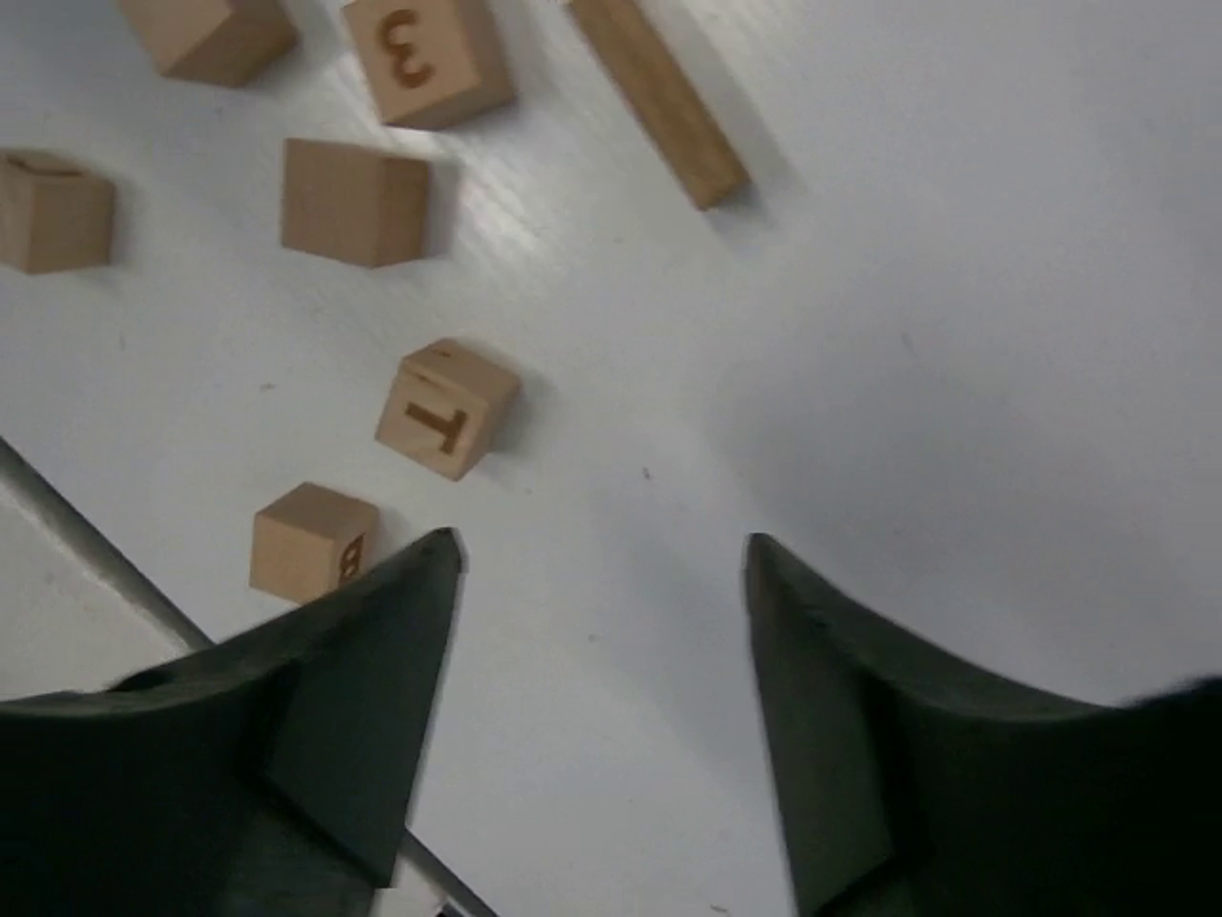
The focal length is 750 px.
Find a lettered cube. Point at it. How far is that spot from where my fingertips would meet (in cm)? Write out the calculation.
Where the fingertips would meet: pixel (599, 548), depth ~ 14.9 cm
Lettered cube: pixel (316, 535), depth ~ 24.7 cm
Forward = object depth - fingertip depth = 24.7 - 14.9 = 9.8 cm
Right of the fingertips ~ -9.7 cm
Down from the fingertips ~ 0.8 cm
Straight-line distance = sqrt(forward**2 + right**2 + down**2) = sqrt(9.8**2 + (-9.7)**2 + 0.8**2) = 13.8 cm
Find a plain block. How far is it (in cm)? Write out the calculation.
Position in the image: (58, 209)
Edge pixels: (58, 157), (58, 270)
Apparent span = 270 - 157 = 113 px
Actual span ~ 3.7 cm
Distance = focal length * actual span / apparent span = 750 * 3.7 / 113 = 24.6 cm
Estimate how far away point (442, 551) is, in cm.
14.2
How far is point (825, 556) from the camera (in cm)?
24.7
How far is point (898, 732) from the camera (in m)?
0.065
